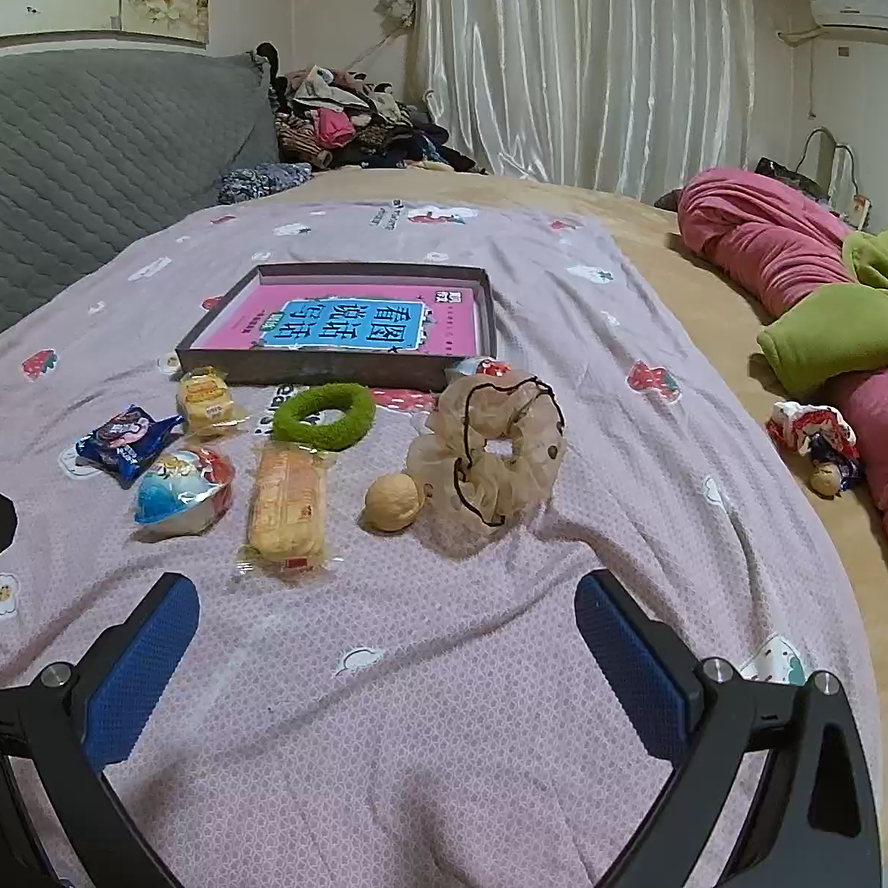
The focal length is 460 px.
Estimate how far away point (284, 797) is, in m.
0.146
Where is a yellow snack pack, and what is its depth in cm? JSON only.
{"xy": [205, 401], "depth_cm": 34.3}
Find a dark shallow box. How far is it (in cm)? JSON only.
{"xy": [319, 373], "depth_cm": 40.2}
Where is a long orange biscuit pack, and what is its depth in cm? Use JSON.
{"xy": [286, 508], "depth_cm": 24.3}
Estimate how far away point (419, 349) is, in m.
0.441
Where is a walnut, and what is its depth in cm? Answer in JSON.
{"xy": [394, 501], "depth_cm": 25.3}
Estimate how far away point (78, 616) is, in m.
0.206
